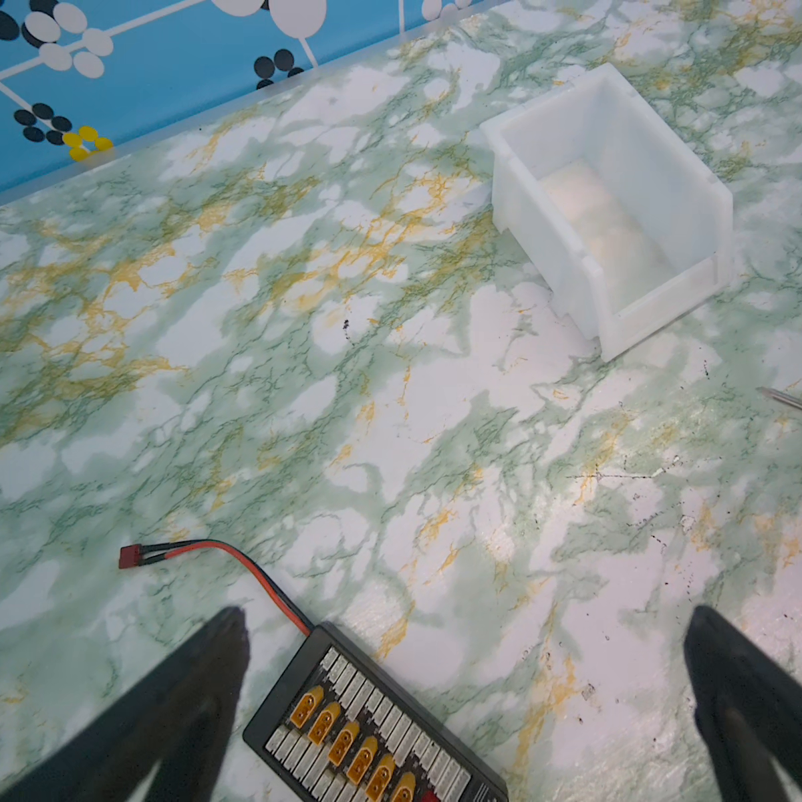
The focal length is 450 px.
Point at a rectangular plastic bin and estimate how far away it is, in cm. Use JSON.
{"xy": [616, 210], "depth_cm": 39.7}
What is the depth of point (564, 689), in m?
0.28
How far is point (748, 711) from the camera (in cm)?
7.3
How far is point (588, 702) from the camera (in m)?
0.28
